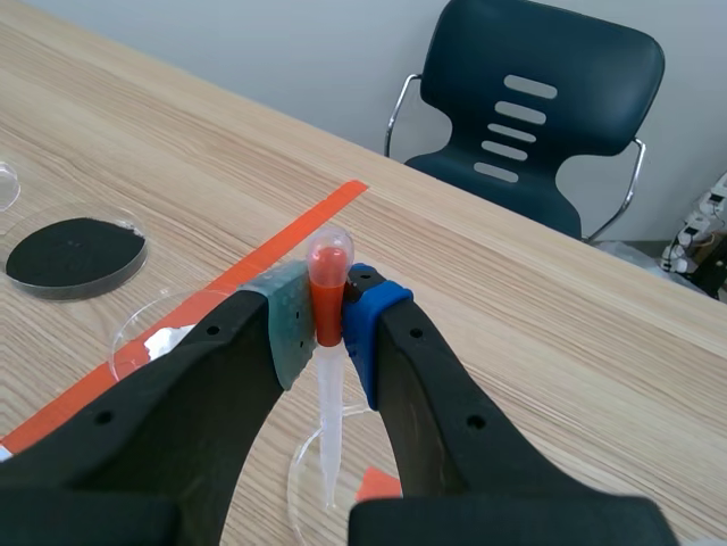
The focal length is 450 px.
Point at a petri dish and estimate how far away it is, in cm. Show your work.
Location: (163, 319)
Edges: (109, 362), (206, 290)
Apparent size = sqrt((206 - 109)^2 + (362 - 290)^2) = 121 px
Actual size ≈ 7.4 cm
Distance from the camera = focal length * actual size / apparent size = 450 * 7.4 / 121 = 27.5 cm
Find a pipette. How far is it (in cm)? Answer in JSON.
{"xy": [332, 245], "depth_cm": 9.9}
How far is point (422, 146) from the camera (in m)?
1.211
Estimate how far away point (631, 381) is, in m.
0.305
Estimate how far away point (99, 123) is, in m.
0.435
